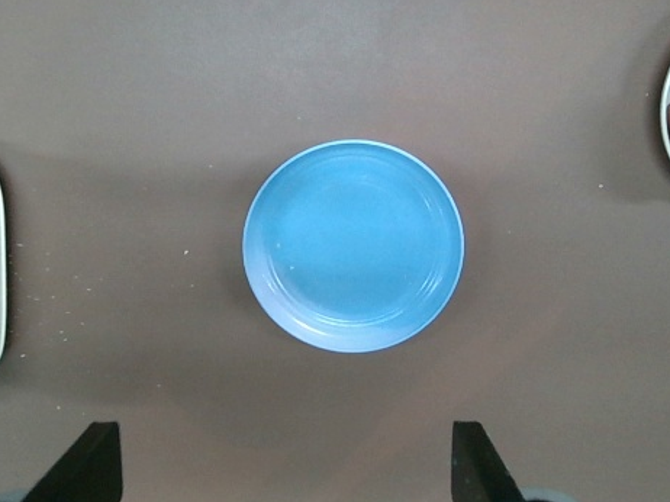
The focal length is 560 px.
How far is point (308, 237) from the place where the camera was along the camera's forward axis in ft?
1.705

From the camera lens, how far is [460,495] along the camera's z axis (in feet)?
0.474

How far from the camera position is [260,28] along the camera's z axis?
475mm

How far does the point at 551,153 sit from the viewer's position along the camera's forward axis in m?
0.511

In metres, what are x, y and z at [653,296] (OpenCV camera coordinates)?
(0.309, 0.044, 0.551)

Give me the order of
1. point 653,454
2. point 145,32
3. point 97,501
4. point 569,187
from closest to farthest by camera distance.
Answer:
1. point 97,501
2. point 145,32
3. point 569,187
4. point 653,454

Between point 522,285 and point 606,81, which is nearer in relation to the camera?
point 606,81

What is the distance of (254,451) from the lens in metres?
0.587

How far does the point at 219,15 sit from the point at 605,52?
1.115 feet

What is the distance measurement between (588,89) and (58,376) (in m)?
0.572

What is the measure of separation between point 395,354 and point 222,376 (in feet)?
0.565

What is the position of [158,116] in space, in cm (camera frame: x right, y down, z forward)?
(-15.8, -12.0, 49.4)

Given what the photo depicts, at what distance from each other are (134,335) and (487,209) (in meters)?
0.360

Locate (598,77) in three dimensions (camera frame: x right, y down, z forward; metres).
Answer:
(0.234, -0.154, 0.494)

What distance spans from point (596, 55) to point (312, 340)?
0.362 meters

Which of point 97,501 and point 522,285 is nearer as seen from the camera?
point 97,501

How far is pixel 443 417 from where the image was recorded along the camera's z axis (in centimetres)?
58.0

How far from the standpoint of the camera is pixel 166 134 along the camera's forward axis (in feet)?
1.633

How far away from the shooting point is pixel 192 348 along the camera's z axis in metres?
0.554

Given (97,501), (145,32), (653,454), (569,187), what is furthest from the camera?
(653,454)

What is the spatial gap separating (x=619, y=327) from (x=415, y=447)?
23.6 centimetres

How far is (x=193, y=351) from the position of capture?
555mm

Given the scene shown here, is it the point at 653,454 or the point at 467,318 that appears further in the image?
the point at 653,454
